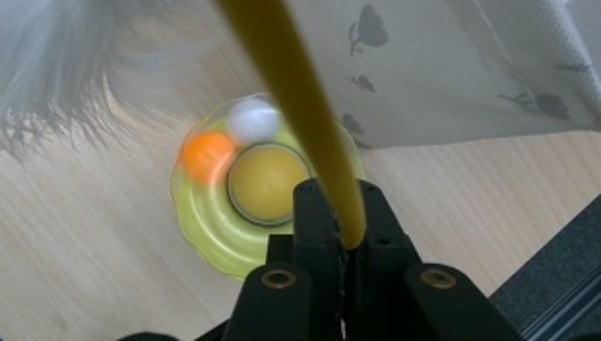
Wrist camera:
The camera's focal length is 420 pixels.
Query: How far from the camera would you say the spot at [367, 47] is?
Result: 20.1 centimeters
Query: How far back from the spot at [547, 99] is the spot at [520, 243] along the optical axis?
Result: 20.8 centimeters
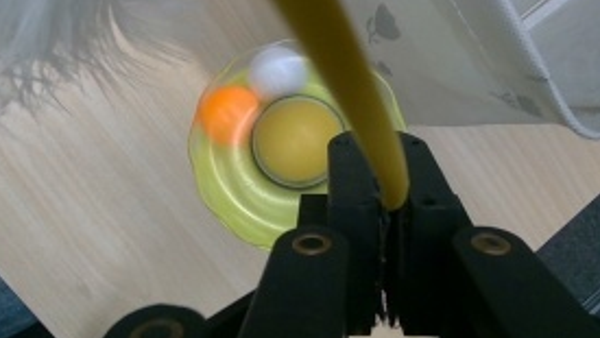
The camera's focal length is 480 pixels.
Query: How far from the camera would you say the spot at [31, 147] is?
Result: 31.7 centimeters
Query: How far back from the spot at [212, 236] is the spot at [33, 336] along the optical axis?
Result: 6.7 centimeters
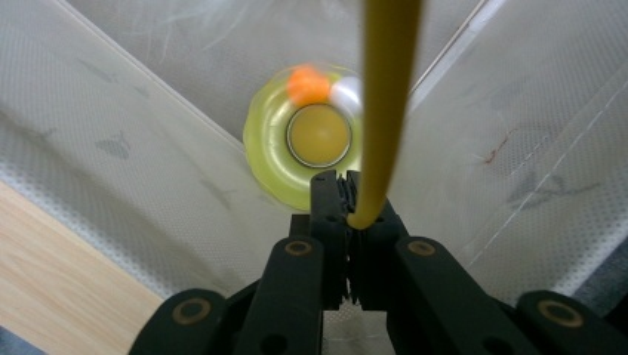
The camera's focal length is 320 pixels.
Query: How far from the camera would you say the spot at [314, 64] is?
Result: 24.2 centimeters
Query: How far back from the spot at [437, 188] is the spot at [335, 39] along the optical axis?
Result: 10.0 centimeters
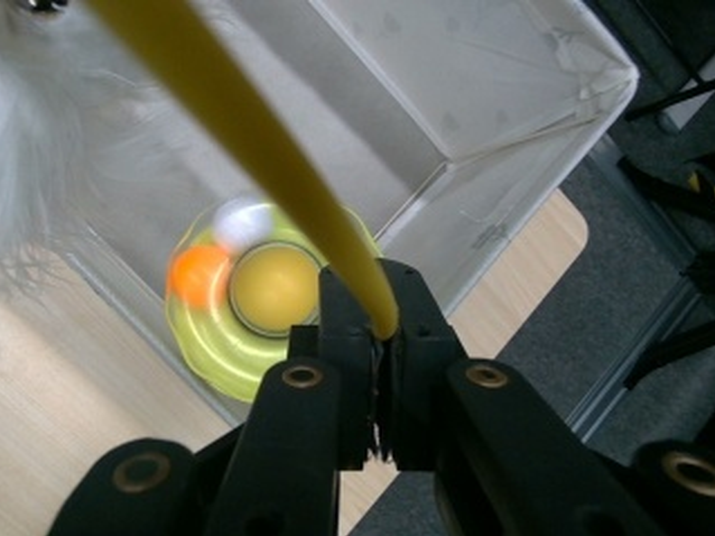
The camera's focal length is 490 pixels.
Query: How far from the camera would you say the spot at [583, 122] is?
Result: 29.1 centimeters
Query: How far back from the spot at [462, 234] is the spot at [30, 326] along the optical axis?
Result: 5.2 centimeters
